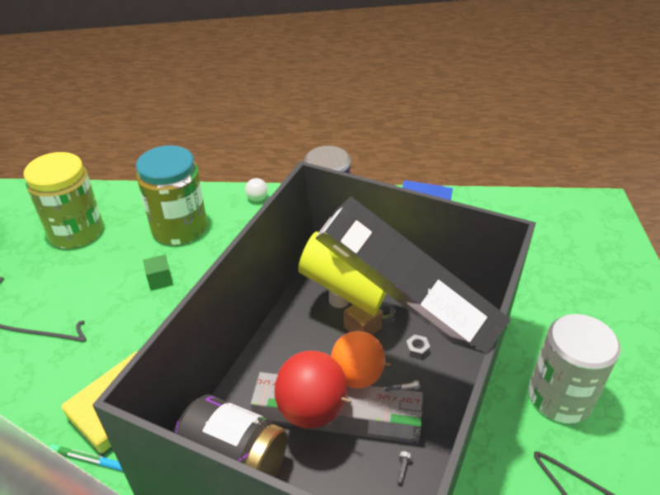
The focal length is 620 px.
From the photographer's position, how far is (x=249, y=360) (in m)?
0.78

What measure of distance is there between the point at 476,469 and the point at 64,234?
0.65 m

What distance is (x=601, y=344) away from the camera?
0.66 metres

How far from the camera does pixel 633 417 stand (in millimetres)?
715

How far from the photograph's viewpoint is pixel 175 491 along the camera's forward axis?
0.58 m

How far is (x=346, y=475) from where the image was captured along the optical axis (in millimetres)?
663

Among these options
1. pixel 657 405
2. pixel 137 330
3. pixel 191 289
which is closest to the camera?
pixel 191 289

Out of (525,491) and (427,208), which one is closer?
(525,491)

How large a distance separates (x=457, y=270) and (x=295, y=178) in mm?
237

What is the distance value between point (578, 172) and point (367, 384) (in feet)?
6.99

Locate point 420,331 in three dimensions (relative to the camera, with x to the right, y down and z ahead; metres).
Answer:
(0.117, 0.108, 0.808)

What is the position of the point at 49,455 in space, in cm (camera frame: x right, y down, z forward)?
(-9.5, 7.0, 21.0)

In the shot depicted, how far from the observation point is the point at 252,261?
2.426 ft

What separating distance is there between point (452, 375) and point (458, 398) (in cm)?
3.2

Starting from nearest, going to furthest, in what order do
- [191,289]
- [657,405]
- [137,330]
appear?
1. [191,289]
2. [657,405]
3. [137,330]

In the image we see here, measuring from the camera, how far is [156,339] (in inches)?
23.21

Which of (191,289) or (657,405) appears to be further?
(657,405)

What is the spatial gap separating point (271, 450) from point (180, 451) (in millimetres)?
122

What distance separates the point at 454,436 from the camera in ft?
2.28

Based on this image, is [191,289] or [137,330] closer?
[191,289]

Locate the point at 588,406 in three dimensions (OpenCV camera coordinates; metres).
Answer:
(0.285, 0.175, 0.687)

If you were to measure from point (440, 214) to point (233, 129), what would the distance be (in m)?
2.17

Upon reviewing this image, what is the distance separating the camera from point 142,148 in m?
2.68
